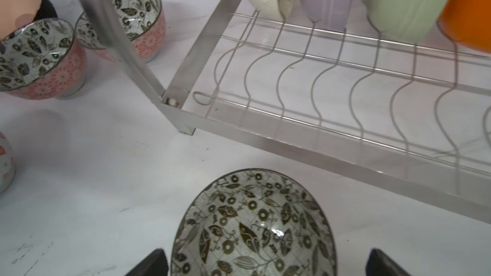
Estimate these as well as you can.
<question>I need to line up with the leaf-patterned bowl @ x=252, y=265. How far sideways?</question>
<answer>Left: 1.0cm.</answer>
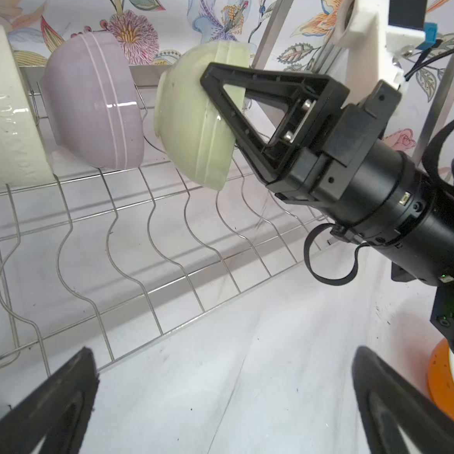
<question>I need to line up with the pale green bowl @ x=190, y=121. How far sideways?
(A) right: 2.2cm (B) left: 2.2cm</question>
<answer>(B) left: 2.2cm</answer>
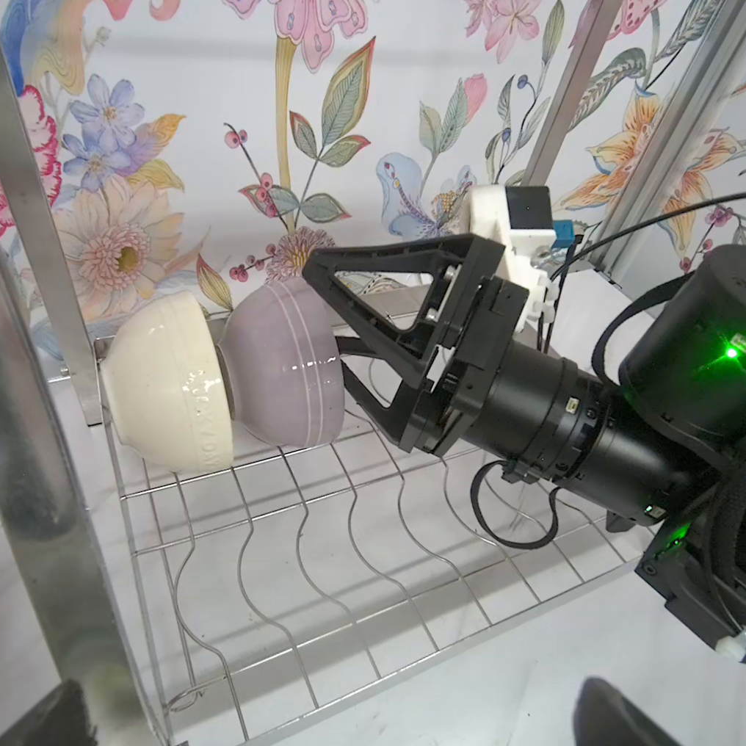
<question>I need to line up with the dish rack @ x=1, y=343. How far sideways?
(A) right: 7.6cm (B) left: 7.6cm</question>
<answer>(B) left: 7.6cm</answer>
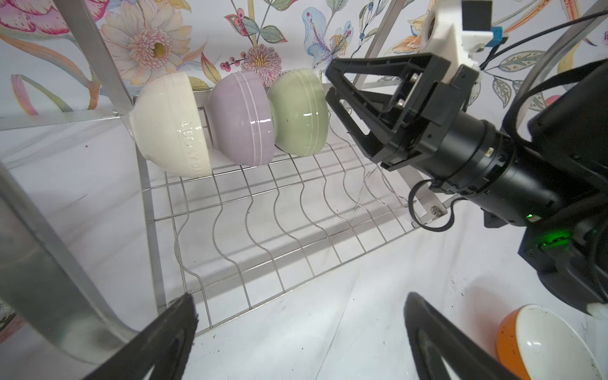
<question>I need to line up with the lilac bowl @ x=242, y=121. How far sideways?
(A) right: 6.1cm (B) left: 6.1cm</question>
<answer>(B) left: 6.1cm</answer>
